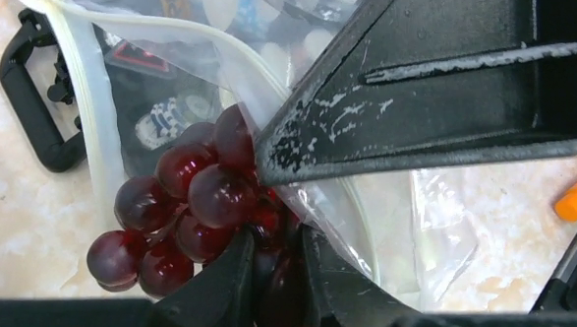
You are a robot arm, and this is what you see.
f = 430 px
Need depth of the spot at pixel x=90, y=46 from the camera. Estimated at 16.6 cm.
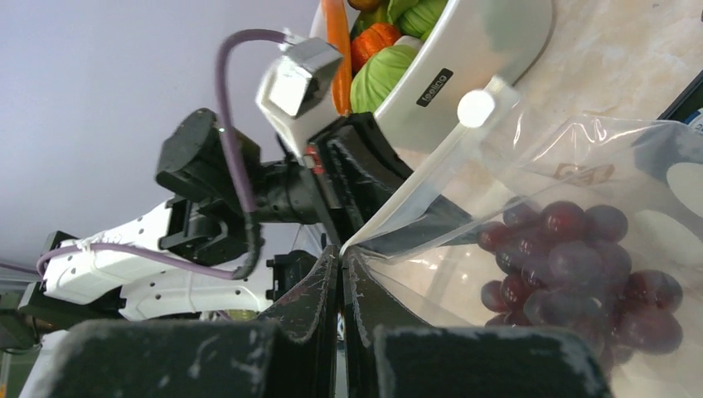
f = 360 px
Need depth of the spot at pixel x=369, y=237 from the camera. Estimated at 15.5 cm.
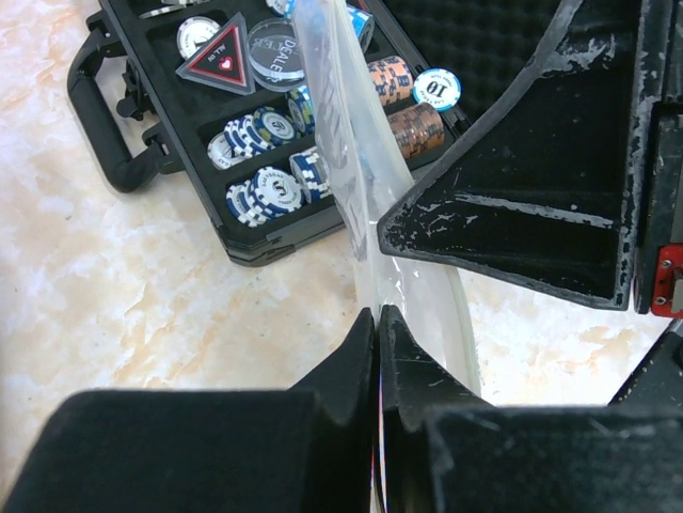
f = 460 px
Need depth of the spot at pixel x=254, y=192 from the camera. Estimated at 33.6 cm.
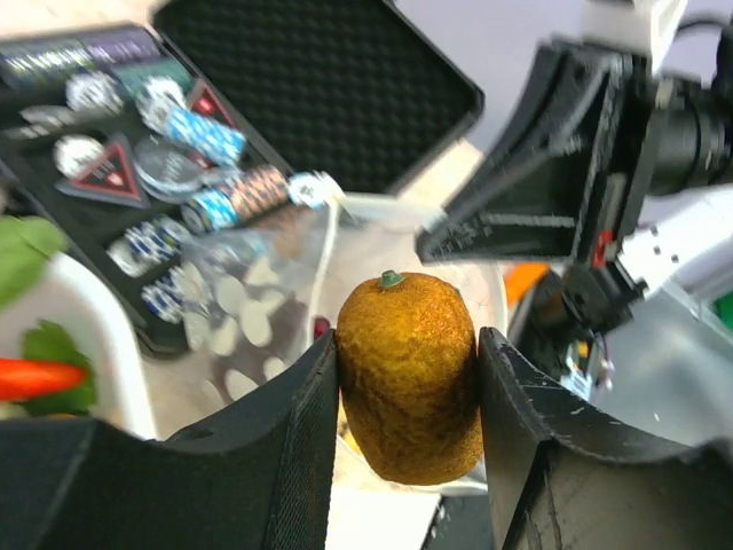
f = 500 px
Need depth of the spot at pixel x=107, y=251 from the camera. Estimated at 42.6 cm.
